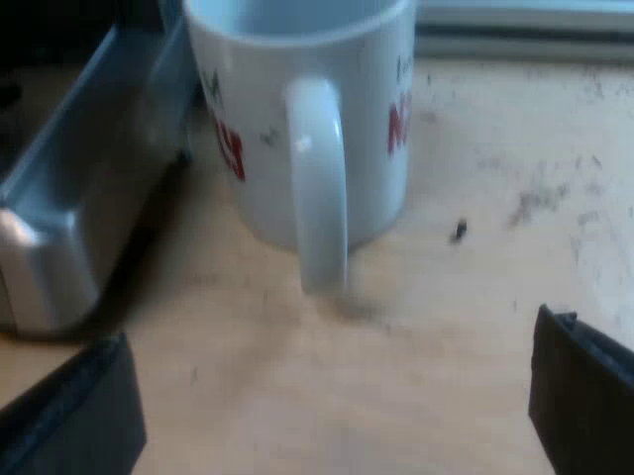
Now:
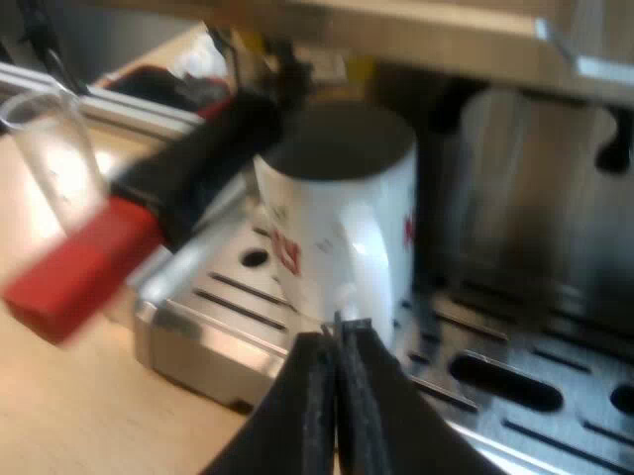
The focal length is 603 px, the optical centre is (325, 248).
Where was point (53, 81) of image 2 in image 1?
out of view
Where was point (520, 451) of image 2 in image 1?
out of view
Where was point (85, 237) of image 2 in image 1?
out of view
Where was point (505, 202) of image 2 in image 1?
out of view
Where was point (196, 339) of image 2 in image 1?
out of view
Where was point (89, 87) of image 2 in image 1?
out of view
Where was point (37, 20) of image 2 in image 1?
out of view
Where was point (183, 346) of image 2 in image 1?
out of view
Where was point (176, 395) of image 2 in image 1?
out of view
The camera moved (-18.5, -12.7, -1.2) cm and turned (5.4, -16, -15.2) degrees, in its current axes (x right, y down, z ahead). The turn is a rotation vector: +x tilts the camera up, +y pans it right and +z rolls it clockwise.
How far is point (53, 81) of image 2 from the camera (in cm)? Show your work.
Match in image 1: out of view, so can't triangulate
Depth ≈ 64.1 cm
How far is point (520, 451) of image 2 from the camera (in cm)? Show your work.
Match in image 1: out of view, so can't triangulate
Depth ≈ 27.5 cm
